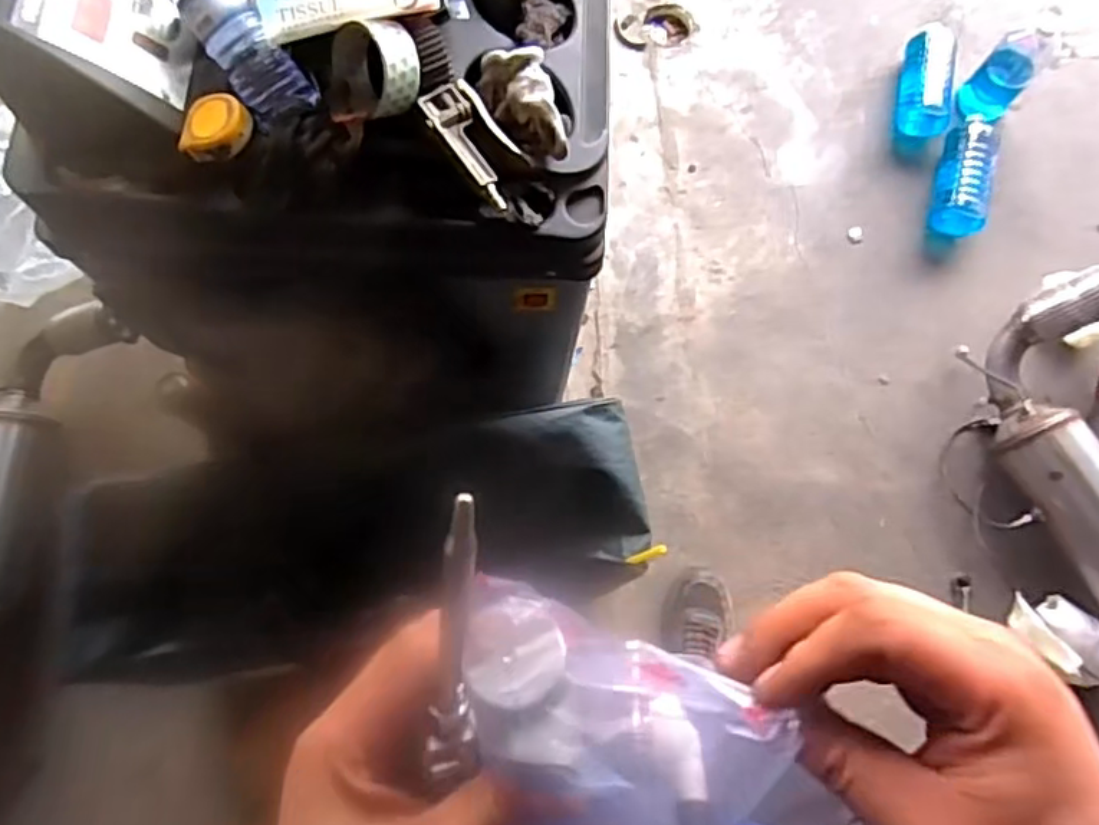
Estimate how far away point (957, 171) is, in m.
1.524
